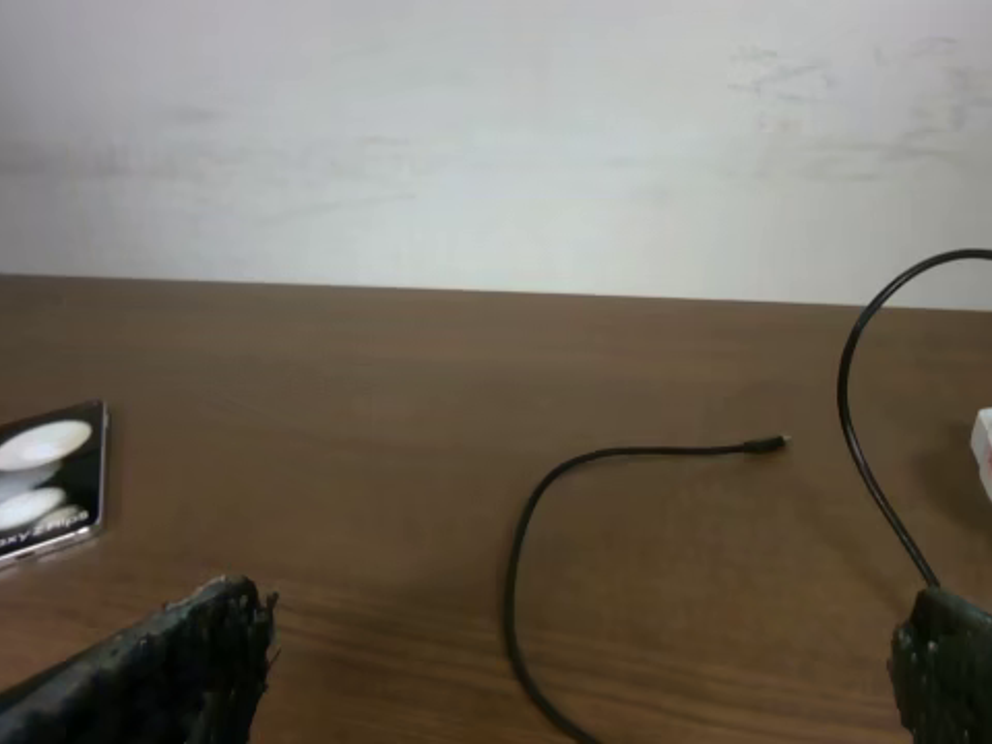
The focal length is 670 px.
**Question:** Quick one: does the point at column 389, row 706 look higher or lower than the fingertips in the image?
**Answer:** In the image, the point at column 389, row 706 appears lower than the fingertips.

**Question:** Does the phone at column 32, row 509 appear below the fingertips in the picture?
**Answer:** No.

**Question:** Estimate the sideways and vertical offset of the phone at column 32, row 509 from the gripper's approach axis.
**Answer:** Aligning the claw with the phone at column 32, row 509 in gripper coordinates takes 0.33 metres to the left and 0.16 metres down.

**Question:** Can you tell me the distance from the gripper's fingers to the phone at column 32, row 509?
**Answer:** The fingertips are 0.44 metres from the phone at column 32, row 509.

